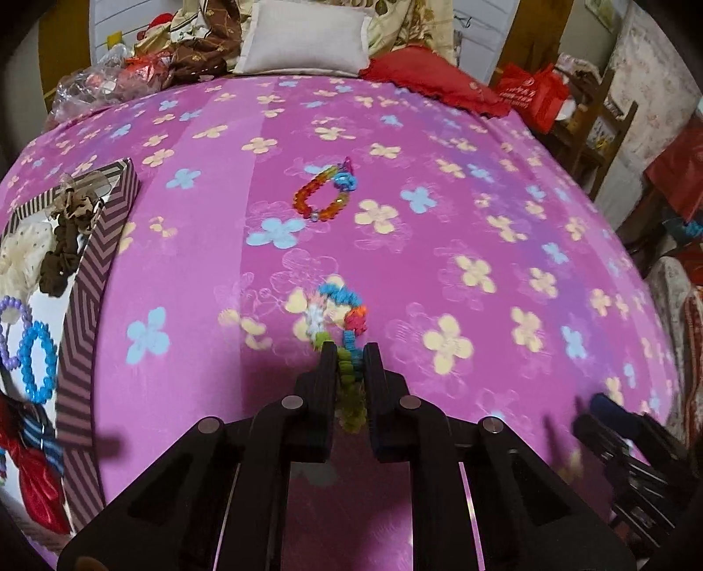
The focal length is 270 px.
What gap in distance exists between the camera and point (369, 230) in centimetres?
21.3

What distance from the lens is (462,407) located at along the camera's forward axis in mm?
145

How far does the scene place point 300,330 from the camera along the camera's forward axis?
0.158 metres

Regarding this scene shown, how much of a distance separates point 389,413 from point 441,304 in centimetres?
12.7

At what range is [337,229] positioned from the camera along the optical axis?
0.208 meters

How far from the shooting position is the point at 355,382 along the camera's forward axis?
116 mm

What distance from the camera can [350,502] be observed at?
4.24 inches

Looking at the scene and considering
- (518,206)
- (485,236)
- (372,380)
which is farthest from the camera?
(518,206)

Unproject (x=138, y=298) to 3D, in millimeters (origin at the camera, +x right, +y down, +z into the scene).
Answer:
(-145, 8, 147)

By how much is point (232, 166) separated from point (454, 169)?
0.867 ft

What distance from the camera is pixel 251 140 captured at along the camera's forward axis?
27.1 centimetres

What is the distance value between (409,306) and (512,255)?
5.49 inches

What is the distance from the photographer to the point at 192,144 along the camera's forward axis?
10.07 inches

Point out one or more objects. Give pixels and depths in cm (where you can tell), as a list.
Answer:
- pink floral bedspread (440, 246): 21.8 cm
- striped jewelry box (84, 303)
- blue bead ring (38, 363)
- orange beaded bracelet (323, 193)
- multicoloured bracelet (341, 316)

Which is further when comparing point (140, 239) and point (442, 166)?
point (442, 166)

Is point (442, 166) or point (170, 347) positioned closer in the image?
point (170, 347)

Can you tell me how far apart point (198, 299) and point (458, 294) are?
18.4 cm

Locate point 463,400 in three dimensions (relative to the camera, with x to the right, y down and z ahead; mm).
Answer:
(73, 71, 148)
